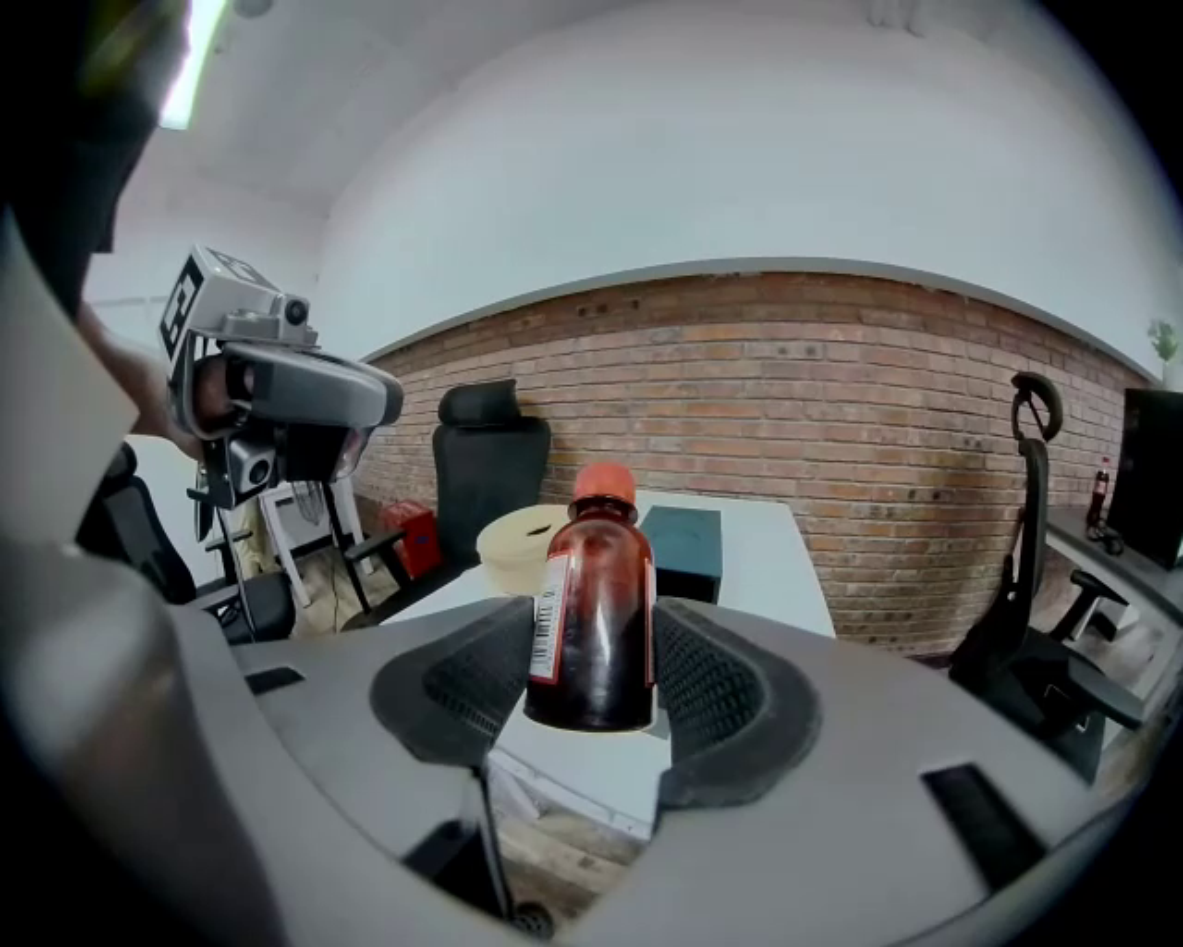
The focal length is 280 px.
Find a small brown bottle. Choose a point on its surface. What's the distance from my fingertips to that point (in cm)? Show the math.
Where the fingertips would meet: at (576, 598), depth ~ 10.7 cm
Small brown bottle: at (592, 611), depth ~ 10.2 cm
Forward = object depth - fingertip depth = 10.2 - 10.7 = -0.5 cm
Right of the fingertips ~ 0.7 cm
Down from the fingertips ~ 0.3 cm
Total distance = sqrt(forward**2 + right**2 + down**2) = sqrt((-0.5)**2 + 0.7**2 + 0.3**2) = 0.9 cm
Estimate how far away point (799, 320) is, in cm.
66.2
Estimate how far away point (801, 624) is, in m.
0.317
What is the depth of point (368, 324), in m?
1.283
